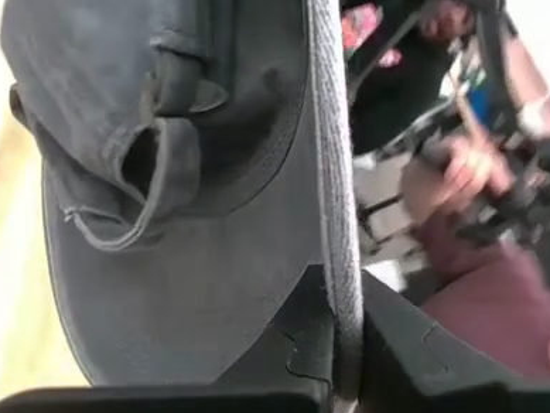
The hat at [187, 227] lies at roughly fifteen centimetres from the camera.
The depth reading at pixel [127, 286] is sixteen centimetres.
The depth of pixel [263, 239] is fourteen centimetres.
